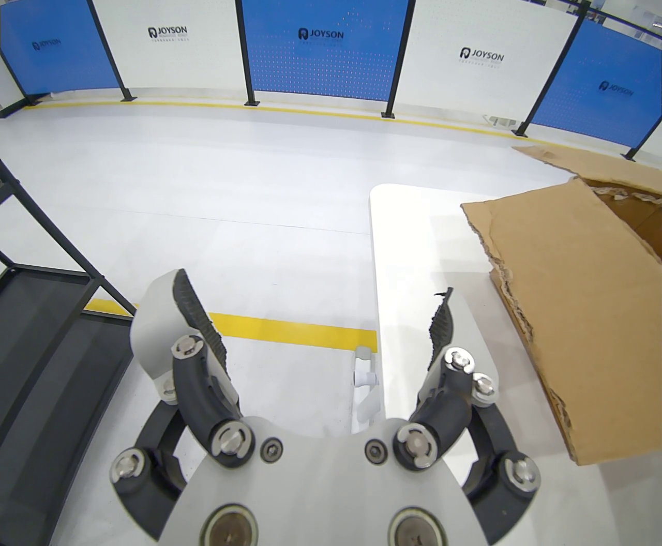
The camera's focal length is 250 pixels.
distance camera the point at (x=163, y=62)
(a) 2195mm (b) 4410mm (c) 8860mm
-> a
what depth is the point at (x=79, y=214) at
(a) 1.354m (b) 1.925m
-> a
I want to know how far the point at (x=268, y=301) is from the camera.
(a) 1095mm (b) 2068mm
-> a
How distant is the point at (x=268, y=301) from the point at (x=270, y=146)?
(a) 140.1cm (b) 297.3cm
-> a
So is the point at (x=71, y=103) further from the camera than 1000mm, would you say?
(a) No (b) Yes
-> b
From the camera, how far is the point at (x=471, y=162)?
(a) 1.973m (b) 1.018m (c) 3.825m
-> a
